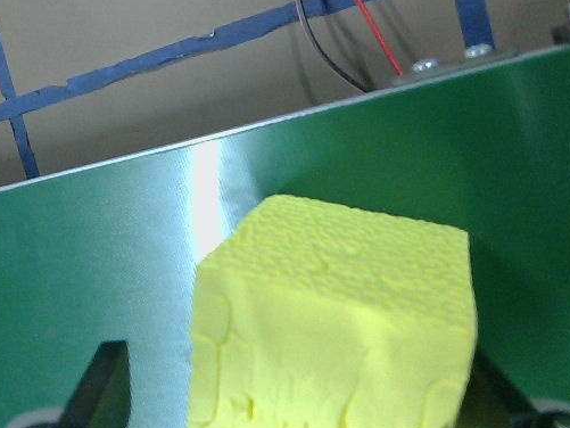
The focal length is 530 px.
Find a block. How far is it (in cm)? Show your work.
Pixel: (330, 321)
Edge pixels: (192, 314), (476, 314)
Apparent size = 476 - 192 = 284 px
True size: about 6.0 cm
Depth = focal length * true size / apparent size = 530 * 6.0 / 284 = 11.2 cm
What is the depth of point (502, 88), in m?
0.137
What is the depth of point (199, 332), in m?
0.120
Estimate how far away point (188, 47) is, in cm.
24.5
